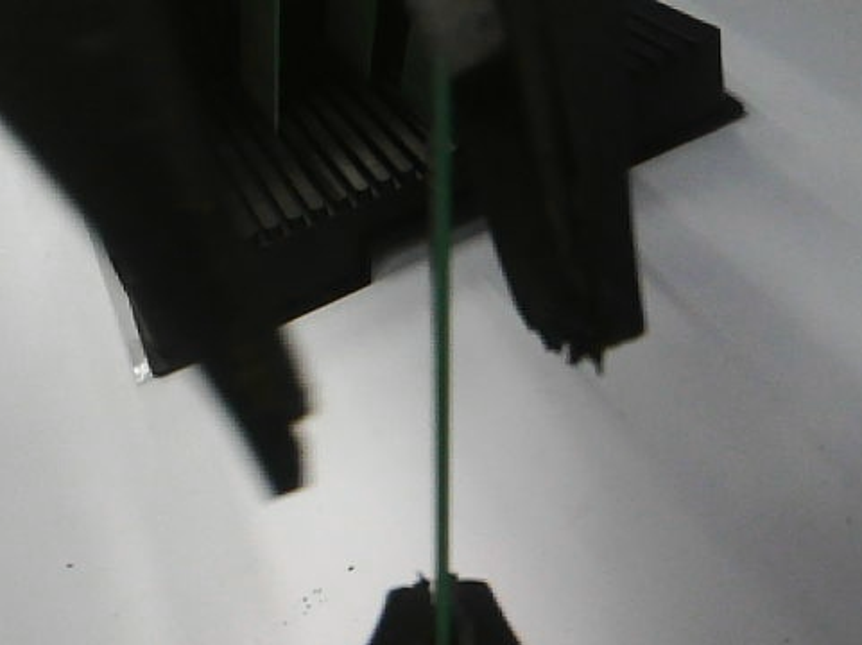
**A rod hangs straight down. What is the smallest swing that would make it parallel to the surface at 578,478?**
About 90°.

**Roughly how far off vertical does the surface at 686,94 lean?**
About 7°.

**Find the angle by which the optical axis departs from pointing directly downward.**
About 44°.

